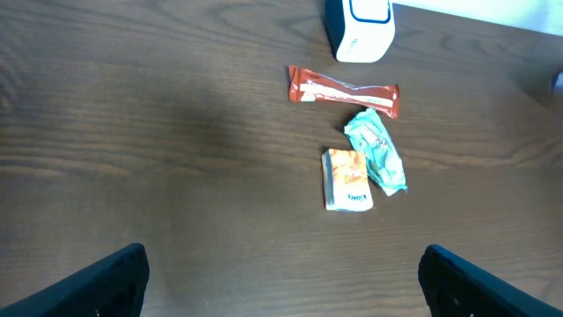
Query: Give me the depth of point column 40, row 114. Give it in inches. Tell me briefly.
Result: The camera sees point column 40, row 114 at a depth of 11.8 inches.
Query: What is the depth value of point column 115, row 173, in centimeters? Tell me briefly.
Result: Seen from the camera, point column 115, row 173 lies at a depth of 29.9 centimeters.
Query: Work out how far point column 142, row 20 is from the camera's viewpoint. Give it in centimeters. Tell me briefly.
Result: Point column 142, row 20 has a depth from the camera of 37.8 centimeters.
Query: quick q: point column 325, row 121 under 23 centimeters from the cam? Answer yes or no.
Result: No.
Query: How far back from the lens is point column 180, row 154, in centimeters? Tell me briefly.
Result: The camera sees point column 180, row 154 at a depth of 32.6 centimeters.
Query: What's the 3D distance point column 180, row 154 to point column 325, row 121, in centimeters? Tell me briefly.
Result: The Euclidean distance from point column 180, row 154 to point column 325, row 121 measures 19.8 centimeters.
